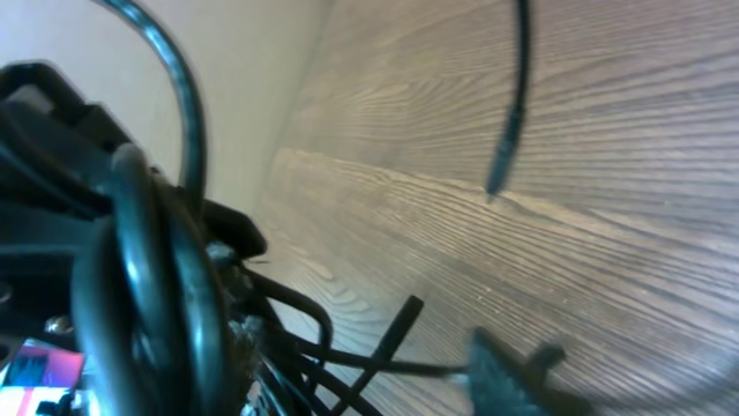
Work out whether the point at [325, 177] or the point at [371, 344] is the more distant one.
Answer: The point at [325, 177].
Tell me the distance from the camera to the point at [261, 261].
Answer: Roughly 77.6 cm.
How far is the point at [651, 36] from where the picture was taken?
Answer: Roughly 26.6 cm.
